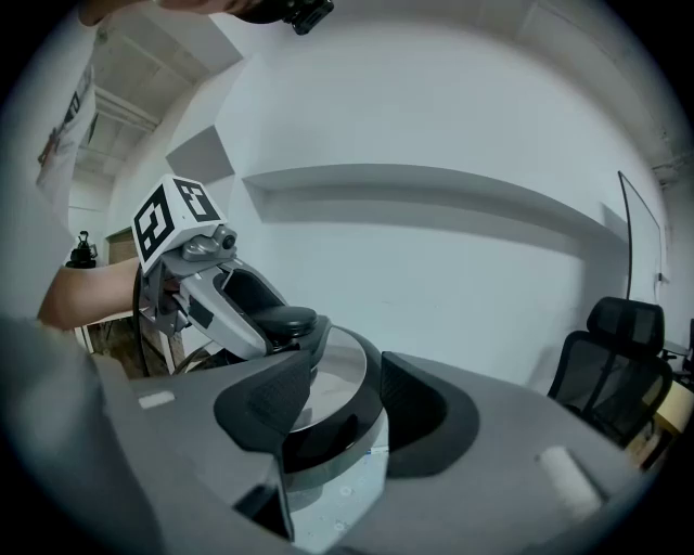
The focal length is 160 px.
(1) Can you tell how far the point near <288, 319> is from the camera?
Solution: 13.7 cm
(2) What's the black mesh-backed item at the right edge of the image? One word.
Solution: Chair
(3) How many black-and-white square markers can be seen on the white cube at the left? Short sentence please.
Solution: Two markers are visible on the cube.
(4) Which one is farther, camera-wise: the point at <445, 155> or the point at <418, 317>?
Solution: the point at <418, 317>
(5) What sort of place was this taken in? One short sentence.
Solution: It's an indoor room with plain white walls.
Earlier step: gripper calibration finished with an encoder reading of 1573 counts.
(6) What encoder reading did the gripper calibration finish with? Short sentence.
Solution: It finished with a reading of 1573 counts.
